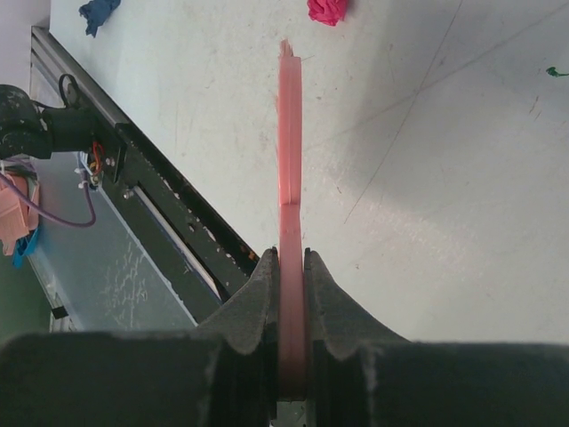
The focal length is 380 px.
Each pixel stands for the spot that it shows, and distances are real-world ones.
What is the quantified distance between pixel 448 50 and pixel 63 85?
62.7 cm

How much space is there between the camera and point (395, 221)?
0.917 ft

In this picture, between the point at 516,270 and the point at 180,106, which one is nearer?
the point at 516,270

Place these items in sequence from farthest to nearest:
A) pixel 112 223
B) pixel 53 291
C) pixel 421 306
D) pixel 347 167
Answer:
pixel 53 291, pixel 112 223, pixel 347 167, pixel 421 306

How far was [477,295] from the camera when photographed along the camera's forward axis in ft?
0.81

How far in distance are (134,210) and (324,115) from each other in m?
0.35

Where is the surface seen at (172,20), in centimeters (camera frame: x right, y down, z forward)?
(-12.6, -21.6, 43.1)

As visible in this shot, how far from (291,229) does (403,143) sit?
0.505 ft

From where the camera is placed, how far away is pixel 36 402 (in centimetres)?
3.1

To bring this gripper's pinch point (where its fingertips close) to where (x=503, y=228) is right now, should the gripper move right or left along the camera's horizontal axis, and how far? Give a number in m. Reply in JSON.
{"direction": "right", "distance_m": 0.131}

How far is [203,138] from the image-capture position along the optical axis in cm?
42.3

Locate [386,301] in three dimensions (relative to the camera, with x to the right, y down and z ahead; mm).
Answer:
(79, 68, 295)

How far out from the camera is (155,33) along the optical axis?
1.499 ft

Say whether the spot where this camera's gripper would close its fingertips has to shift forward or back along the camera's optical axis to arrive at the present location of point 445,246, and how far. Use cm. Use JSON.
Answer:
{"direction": "forward", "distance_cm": 10.7}

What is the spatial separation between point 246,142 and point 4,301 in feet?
5.84

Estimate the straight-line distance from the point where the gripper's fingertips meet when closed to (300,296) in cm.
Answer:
4.5

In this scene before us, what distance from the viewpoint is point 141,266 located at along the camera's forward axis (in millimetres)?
563

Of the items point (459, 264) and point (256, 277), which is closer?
point (256, 277)

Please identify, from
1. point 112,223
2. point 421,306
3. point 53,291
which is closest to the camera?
point 421,306

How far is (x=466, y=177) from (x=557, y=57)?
0.08m

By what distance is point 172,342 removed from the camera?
0.113ft

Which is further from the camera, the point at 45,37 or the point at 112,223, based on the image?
the point at 45,37

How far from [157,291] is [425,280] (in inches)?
15.39

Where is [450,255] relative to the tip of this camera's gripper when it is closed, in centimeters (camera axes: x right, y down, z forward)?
(10.9, 1.2, 10.6)

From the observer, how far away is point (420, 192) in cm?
26.3

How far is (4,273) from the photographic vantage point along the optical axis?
1.72 meters

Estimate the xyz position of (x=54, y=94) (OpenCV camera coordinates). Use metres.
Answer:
(-0.417, -0.216, 0.704)
